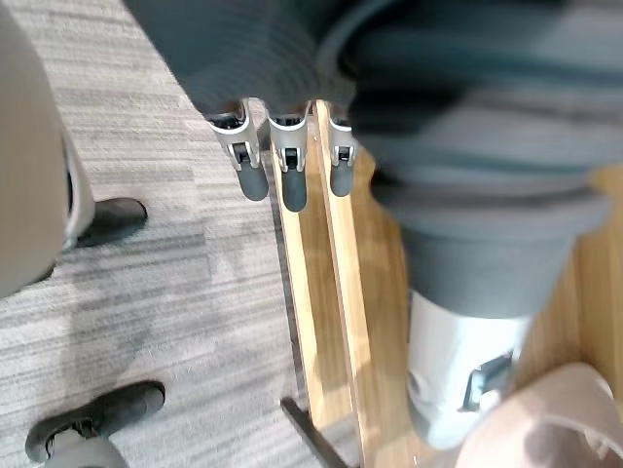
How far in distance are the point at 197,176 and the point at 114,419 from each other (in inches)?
16.10

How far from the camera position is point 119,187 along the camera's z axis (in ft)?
1.550

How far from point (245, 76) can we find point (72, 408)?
1.988 ft

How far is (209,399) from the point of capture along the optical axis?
53.6 cm

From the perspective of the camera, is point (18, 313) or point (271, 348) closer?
point (18, 313)

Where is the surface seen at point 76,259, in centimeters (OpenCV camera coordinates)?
(-37.9, 3.1, 44.9)

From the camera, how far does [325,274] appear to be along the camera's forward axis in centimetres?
52.3

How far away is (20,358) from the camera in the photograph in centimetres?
42.0

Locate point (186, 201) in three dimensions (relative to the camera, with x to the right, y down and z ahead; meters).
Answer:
(-0.240, -0.068, 0.516)

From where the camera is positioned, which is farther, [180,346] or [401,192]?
[180,346]

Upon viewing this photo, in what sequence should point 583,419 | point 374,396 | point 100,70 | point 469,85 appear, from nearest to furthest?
point 469,85 → point 583,419 → point 374,396 → point 100,70

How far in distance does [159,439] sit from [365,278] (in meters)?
0.477

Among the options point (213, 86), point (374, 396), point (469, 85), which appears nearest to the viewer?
point (469, 85)

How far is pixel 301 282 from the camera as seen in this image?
20.24 inches

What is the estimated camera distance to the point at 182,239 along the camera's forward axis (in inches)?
20.23

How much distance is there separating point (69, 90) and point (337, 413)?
703 millimetres

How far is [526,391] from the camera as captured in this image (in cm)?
22.1

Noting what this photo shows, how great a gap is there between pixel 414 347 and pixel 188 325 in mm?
523

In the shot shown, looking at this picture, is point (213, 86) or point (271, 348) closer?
point (213, 86)

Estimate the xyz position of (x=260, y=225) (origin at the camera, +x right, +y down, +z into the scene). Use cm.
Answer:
(-12.2, -2.8, 57.8)

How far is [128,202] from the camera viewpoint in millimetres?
465

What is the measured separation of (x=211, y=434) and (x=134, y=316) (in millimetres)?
260

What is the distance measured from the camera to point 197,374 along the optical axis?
1.728ft
